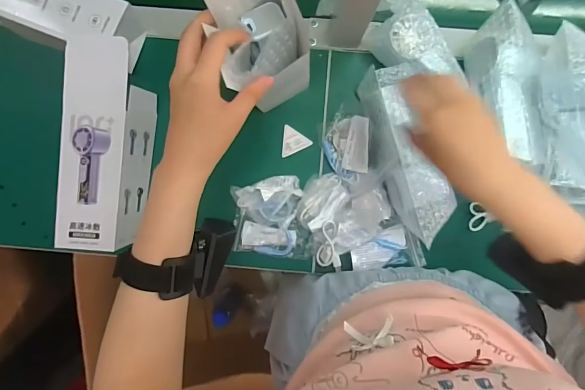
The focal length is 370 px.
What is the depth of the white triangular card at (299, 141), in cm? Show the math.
Edges: (286, 124), (286, 157)
Physical size ~ 4.5 cm
Size in the image = 157 - 124 = 33 px
Depth = focal length * physical size / size in the image = 370 * 4.5 / 33 = 50.5 cm
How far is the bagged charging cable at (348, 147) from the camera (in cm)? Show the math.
Edges: (350, 115), (350, 182)
Physical size ~ 8.6 cm
Size in the image = 182 - 115 = 67 px
Depth = focal length * physical size / size in the image = 370 * 8.6 / 67 = 47.5 cm
